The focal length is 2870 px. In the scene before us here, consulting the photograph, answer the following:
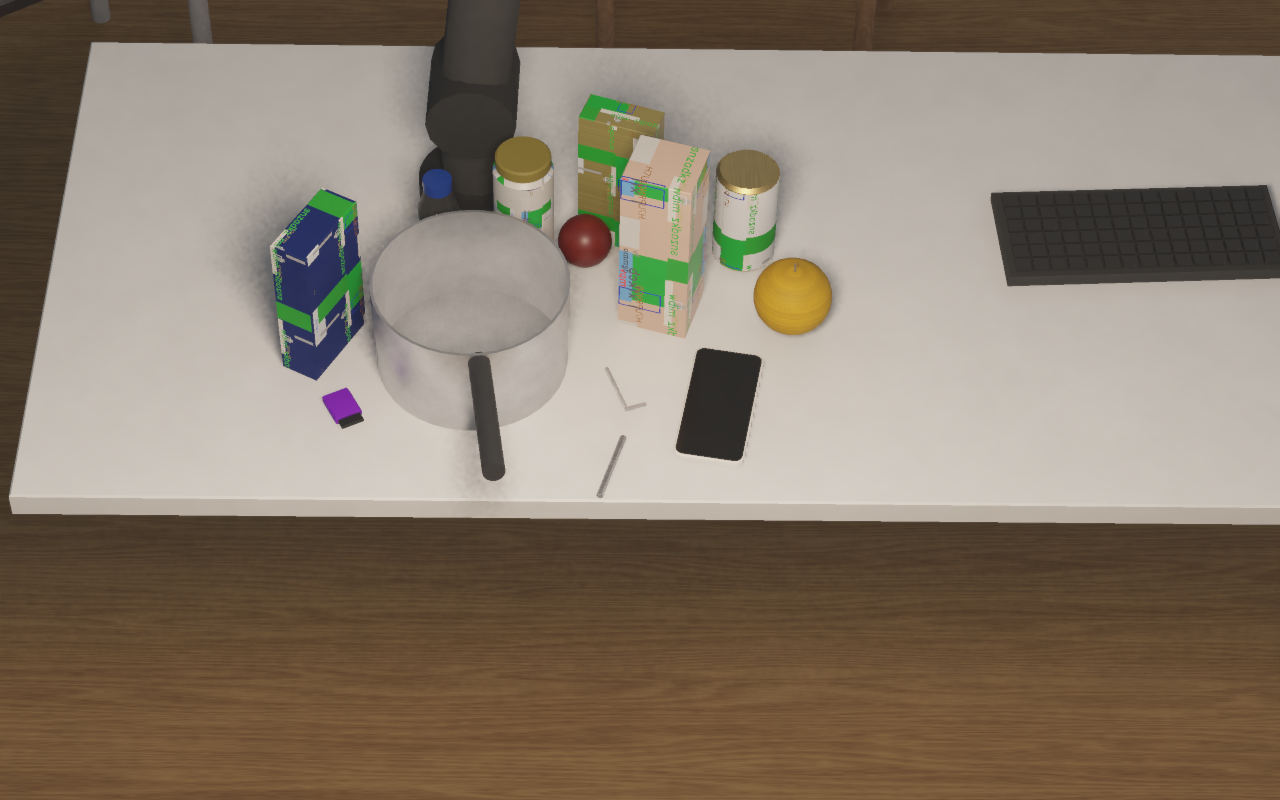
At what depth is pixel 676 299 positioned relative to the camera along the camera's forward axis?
9.596 ft

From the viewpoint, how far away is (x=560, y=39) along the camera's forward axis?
4.527 metres

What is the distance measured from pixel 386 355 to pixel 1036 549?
1.304 metres

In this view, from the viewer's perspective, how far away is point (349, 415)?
2879mm

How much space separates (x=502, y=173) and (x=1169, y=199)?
731mm

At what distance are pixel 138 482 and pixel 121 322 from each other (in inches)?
8.57

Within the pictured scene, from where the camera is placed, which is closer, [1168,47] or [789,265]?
[789,265]

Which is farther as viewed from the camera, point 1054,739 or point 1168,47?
point 1168,47

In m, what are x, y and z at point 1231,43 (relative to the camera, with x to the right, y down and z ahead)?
(0.937, -0.564, 4.551)

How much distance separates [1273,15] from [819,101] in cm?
163.5

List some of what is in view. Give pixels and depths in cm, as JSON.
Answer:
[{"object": "phone", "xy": [718, 407], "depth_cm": 289.4}]

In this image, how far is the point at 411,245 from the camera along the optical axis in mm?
2921

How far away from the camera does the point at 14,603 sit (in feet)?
12.390

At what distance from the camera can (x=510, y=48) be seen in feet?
9.566

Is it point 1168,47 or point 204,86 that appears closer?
point 204,86

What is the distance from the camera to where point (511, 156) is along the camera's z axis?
9.574ft

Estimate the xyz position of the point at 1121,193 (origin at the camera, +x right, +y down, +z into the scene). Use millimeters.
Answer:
(518, -222, 3095)

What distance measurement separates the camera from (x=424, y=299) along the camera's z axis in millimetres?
2988
